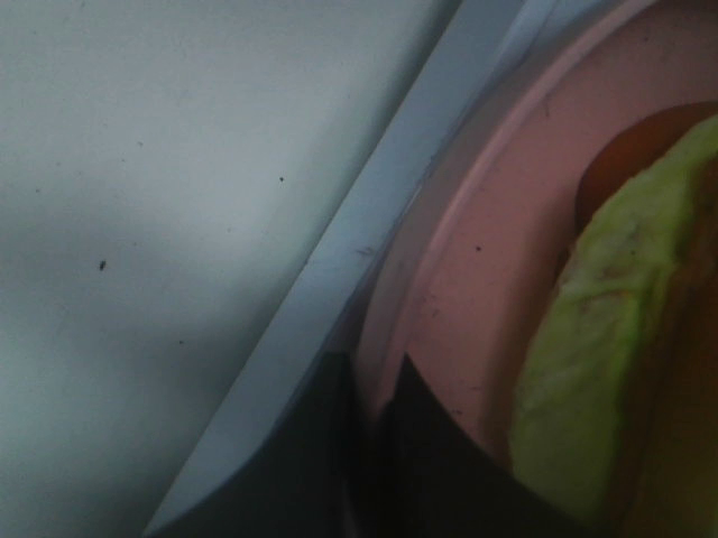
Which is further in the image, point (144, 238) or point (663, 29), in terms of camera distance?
point (144, 238)

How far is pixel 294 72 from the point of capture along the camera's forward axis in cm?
16.4

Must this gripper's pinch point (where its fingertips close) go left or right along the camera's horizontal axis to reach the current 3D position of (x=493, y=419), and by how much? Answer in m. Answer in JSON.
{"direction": "right", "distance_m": 0.031}

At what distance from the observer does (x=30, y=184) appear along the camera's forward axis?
0.459ft

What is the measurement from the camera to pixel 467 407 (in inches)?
4.97

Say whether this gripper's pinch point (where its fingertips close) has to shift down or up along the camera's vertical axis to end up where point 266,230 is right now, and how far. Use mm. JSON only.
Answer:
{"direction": "up", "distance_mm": 37}

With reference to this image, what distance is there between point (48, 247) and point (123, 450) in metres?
0.065

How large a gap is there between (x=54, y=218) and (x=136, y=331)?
0.038 meters

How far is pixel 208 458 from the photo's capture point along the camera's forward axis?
12.9cm

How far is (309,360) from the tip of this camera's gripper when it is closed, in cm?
1.4

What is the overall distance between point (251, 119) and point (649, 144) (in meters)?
0.103

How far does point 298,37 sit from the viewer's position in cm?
16.2

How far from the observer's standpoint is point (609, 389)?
0.115m

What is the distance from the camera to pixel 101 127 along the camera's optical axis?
0.474 ft

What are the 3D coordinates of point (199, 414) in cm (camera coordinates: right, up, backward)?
(-5.0, -5.2, -17.5)

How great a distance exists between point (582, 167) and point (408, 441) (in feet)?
0.246

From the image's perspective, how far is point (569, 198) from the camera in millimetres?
125

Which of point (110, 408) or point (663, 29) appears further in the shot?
point (110, 408)

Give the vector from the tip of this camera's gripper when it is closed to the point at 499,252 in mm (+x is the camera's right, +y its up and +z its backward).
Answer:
(30, 30, 0)

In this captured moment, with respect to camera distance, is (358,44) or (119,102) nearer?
(119,102)

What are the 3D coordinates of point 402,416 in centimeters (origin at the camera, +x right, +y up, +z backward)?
(0.7, -2.7, -8.9)

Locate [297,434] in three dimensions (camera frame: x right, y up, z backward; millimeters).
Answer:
(-9, -28, -83)

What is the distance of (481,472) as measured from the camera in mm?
73

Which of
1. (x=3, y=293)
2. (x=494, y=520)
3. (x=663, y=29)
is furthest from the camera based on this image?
(x=3, y=293)

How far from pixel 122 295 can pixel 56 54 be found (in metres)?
0.063

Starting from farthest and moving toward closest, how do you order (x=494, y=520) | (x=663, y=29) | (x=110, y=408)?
(x=110, y=408) → (x=663, y=29) → (x=494, y=520)

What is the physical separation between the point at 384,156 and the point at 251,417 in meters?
0.066
